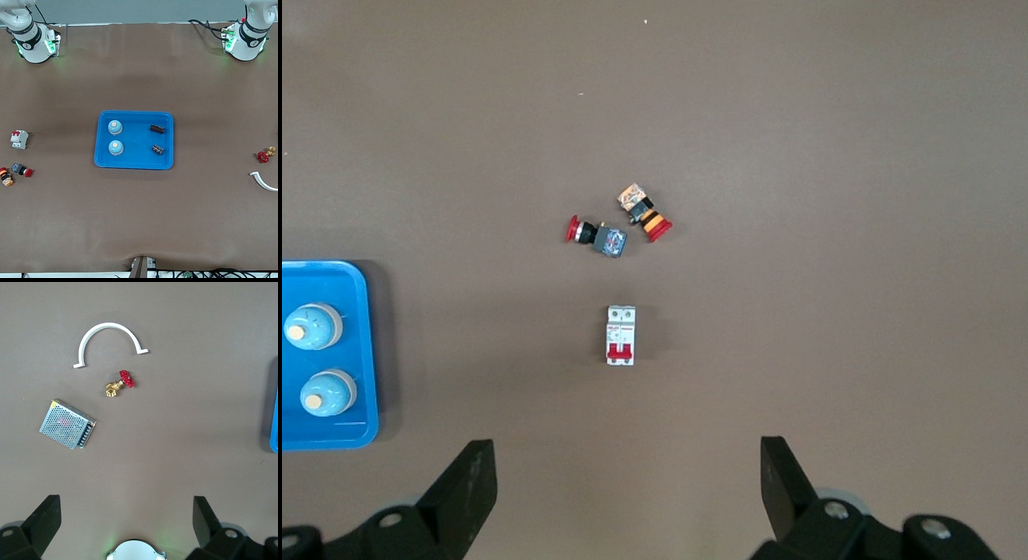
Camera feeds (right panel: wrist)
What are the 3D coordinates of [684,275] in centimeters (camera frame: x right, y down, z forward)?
(3.8, -0.8, 63.7)

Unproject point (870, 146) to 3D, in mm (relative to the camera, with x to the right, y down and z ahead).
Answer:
(295, -188, 622)

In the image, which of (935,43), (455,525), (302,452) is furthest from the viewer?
(302,452)

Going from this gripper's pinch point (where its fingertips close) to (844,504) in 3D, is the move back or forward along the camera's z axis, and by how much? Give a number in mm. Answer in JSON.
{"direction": "back", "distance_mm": 58}

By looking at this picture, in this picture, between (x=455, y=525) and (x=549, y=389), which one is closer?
(x=455, y=525)

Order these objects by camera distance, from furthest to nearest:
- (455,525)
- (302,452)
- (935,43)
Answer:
(302,452) > (935,43) > (455,525)

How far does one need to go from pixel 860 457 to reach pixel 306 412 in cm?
81.9

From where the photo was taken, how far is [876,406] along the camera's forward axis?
0.668 meters

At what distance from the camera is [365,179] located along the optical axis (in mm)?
610

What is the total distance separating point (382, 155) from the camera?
0.607 meters

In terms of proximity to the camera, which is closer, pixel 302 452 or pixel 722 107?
pixel 722 107

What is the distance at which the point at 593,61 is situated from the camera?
0.600 metres

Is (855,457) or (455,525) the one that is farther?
(855,457)

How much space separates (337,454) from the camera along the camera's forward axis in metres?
0.656

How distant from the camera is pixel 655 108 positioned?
23.98 inches

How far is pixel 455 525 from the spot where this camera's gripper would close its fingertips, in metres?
0.062

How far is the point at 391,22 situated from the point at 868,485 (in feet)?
3.079

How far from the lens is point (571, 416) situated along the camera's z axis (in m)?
0.658

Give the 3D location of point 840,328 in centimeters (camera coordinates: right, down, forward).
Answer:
(26.6, 6.8, 65.2)

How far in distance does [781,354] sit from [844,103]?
360 millimetres

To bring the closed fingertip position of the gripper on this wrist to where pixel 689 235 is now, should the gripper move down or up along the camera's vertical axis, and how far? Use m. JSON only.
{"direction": "up", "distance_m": 0.125}

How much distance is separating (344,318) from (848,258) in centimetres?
71.9

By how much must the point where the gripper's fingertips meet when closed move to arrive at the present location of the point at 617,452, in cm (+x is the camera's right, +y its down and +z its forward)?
(-4.9, 19.2, 50.3)

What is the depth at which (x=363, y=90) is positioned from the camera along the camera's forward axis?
0.597 m

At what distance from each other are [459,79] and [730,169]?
385mm

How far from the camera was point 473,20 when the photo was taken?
59.0 cm

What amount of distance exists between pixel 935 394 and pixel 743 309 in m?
0.320
